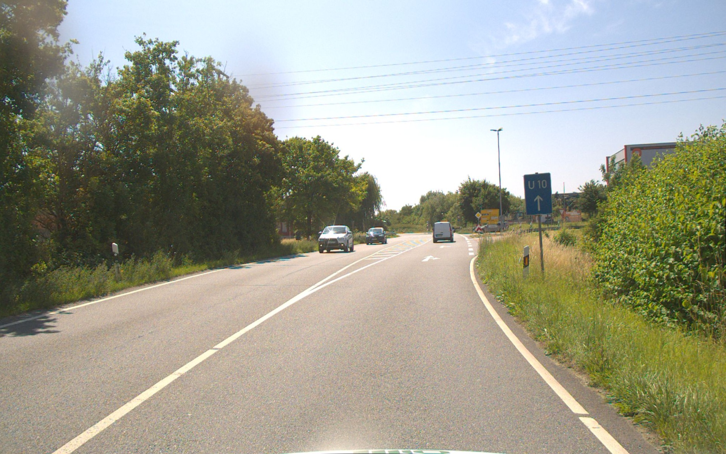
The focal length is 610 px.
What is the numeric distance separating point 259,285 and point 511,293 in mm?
6452

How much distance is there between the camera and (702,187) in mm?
9609

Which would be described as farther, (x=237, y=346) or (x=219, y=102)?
(x=219, y=102)

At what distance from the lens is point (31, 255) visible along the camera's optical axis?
46.3ft

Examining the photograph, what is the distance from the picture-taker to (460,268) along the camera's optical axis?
20673 mm

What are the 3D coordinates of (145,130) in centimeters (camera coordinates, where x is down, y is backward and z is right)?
(-289, -1992, -730)

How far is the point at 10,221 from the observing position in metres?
13.7

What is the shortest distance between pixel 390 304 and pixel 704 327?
5452mm

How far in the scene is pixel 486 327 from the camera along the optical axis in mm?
9191

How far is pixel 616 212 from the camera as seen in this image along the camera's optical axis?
45.9 feet

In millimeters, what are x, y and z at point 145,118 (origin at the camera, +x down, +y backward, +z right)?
(-3212, -19738, -7227)

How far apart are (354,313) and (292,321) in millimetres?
1392

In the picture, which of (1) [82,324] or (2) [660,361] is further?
(1) [82,324]

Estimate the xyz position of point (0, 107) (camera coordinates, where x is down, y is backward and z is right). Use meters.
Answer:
(-2.46, -13.58, -8.20)

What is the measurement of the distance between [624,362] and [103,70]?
18048 mm

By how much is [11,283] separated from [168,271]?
4111 mm

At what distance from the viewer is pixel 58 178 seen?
16.3 m

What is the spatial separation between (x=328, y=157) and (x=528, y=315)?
61.9m

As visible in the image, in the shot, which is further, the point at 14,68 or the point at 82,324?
the point at 14,68

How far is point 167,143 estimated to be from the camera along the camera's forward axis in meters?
25.5

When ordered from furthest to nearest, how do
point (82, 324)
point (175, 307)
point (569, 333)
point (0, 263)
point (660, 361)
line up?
point (0, 263), point (175, 307), point (82, 324), point (569, 333), point (660, 361)

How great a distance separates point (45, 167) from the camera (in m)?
15.1

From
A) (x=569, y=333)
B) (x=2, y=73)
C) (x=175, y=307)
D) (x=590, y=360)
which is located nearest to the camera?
(x=590, y=360)
